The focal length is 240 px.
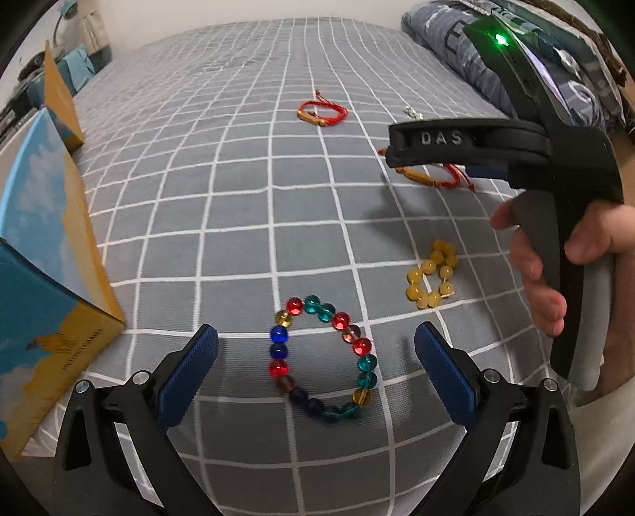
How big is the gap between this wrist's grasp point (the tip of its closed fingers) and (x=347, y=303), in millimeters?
23

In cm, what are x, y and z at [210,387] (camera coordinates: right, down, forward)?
(-5.6, 6.7, 10.8)

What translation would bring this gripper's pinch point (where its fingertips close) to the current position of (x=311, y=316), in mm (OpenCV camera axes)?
(-2, -4, 4)

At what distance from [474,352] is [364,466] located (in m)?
0.097

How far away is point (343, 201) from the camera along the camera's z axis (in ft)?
0.588

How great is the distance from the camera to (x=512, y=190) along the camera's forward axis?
22.1 centimetres

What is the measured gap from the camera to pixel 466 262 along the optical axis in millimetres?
162

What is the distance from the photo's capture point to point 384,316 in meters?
0.137

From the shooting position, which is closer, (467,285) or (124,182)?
(467,285)

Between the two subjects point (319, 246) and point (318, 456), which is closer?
point (318, 456)

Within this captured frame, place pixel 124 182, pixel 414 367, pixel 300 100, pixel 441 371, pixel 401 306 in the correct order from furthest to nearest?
pixel 300 100
pixel 124 182
pixel 401 306
pixel 414 367
pixel 441 371

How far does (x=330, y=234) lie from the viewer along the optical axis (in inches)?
6.45

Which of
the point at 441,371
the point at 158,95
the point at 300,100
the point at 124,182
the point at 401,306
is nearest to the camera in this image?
the point at 441,371

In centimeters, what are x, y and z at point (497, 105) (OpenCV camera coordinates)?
(52.5, -44.8, 44.4)

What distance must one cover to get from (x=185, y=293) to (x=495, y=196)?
30.1 cm

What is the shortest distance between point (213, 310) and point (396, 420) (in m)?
0.120

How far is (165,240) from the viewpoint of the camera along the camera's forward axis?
153mm

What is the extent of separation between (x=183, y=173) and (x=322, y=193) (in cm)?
12.7

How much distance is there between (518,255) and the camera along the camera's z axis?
0.107m

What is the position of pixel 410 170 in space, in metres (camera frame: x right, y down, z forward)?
(0.087, -0.083, 0.200)

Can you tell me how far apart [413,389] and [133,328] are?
6.84 inches

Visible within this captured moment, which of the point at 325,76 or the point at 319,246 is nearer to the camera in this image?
the point at 319,246

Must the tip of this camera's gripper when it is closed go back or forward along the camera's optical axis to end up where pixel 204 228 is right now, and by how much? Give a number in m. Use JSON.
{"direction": "forward", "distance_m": 0.029}

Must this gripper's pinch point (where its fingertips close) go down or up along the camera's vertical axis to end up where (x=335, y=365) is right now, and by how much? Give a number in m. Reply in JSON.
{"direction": "down", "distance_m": 0.021}

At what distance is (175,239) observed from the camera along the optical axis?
0.154 m

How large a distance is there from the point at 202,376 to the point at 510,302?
0.701ft

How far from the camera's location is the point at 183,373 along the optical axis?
2.94 inches
